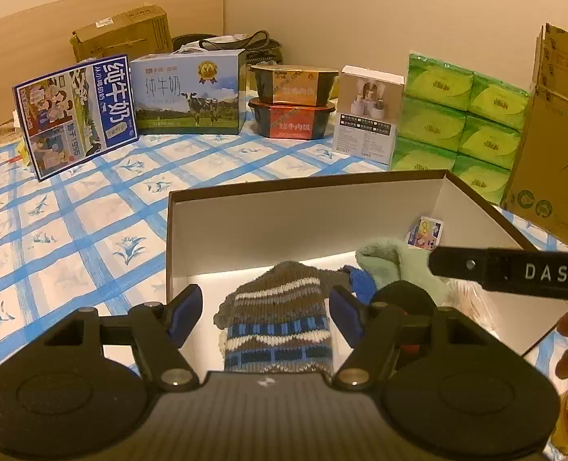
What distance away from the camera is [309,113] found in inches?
25.64

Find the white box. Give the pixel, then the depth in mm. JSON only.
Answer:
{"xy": [307, 220], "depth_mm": 328}

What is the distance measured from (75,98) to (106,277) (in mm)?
438

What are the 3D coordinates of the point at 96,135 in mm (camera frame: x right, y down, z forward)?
(-426, -214, 566)

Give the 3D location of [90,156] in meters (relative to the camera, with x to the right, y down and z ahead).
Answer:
(-0.441, -0.167, 0.574)

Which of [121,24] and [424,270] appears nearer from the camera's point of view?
[424,270]

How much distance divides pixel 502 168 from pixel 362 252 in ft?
1.380

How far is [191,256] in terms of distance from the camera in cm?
31.3

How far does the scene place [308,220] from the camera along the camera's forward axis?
328 mm

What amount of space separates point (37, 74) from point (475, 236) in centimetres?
151.8

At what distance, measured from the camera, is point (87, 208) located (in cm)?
42.9

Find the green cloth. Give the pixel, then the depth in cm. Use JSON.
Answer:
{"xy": [386, 262], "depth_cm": 29.5}

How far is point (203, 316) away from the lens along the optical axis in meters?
0.295

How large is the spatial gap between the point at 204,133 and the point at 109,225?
1.256ft

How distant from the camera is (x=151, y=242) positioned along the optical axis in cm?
38.2

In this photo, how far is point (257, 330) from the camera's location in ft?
0.809

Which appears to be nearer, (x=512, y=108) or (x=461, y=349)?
(x=461, y=349)

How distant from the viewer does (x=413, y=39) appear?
90.4 cm

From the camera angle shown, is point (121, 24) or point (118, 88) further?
point (121, 24)
